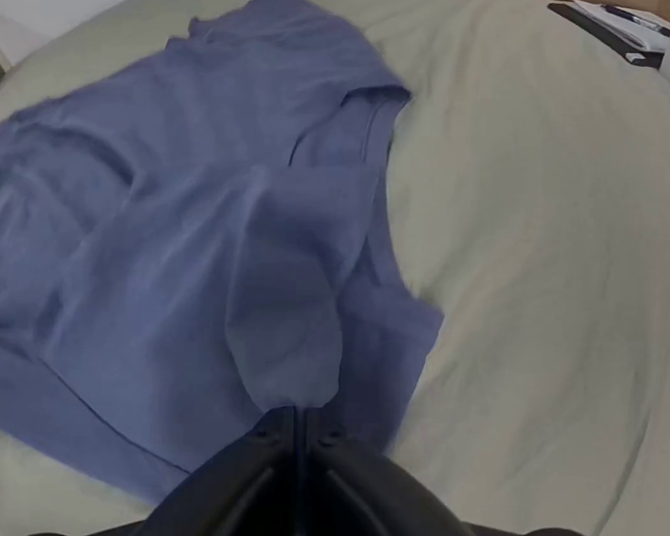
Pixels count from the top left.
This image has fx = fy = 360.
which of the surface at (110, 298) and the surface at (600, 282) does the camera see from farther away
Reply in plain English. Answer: The surface at (110, 298).
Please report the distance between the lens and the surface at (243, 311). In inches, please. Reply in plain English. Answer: About 6.5 inches.
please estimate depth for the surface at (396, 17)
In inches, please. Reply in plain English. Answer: Somewhere near 13.3 inches.
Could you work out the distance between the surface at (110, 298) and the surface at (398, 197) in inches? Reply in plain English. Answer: 7.1 inches or so.
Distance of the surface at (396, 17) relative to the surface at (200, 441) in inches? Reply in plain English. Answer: My estimate is 16.7 inches.
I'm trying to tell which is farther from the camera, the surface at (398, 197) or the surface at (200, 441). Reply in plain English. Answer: Probably the surface at (398, 197).
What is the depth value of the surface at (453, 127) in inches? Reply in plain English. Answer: The surface at (453, 127) sits about 9.2 inches away.
